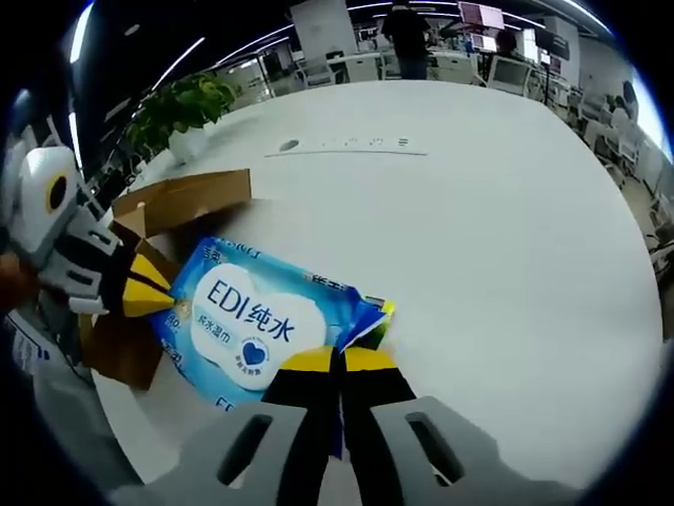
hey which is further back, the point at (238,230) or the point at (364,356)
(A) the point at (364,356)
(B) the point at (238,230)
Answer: (B) the point at (238,230)
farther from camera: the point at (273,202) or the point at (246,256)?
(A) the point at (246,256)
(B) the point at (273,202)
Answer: (B) the point at (273,202)
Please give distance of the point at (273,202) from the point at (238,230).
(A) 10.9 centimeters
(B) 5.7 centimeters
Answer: (B) 5.7 centimeters
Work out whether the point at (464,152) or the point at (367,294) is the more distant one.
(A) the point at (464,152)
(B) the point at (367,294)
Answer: (A) the point at (464,152)
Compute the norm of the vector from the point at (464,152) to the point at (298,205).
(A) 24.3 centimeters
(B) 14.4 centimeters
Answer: (A) 24.3 centimeters
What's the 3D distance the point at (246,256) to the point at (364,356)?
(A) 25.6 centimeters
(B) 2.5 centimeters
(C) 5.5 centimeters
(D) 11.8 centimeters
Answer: (D) 11.8 centimeters
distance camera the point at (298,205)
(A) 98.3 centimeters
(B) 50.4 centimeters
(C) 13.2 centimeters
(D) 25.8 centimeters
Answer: (D) 25.8 centimeters
